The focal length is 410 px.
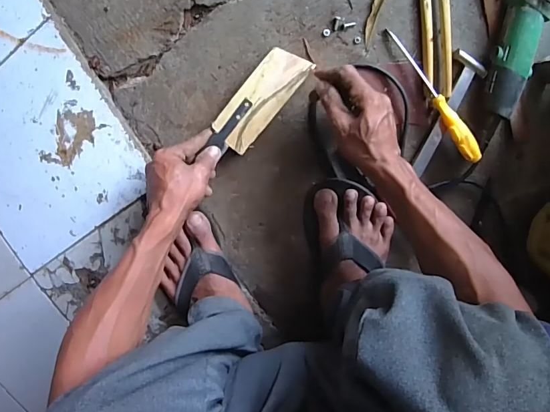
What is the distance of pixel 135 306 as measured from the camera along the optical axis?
16.28 inches

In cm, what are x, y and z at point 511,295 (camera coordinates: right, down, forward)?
(24.1, 9.5, 36.2)

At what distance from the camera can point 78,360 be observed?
357mm

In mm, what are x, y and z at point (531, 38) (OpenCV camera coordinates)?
(368, -225, 461)

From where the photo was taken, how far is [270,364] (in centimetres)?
45.4

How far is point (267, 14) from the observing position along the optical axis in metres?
0.50

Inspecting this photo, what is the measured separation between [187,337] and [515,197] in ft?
1.76

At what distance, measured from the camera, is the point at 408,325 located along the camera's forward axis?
254mm

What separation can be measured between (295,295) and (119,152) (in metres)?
0.34

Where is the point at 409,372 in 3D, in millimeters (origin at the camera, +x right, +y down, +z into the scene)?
(81, 101, 223)

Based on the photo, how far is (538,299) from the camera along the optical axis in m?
0.61

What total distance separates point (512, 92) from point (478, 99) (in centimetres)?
5.7

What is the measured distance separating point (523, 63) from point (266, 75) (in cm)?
36.5

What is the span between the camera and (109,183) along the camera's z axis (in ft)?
1.81

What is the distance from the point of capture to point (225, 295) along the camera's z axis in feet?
1.83

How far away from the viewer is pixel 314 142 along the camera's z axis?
1.844ft

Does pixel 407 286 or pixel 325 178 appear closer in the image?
pixel 407 286

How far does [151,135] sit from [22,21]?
0.881 feet

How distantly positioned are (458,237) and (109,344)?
37.1cm
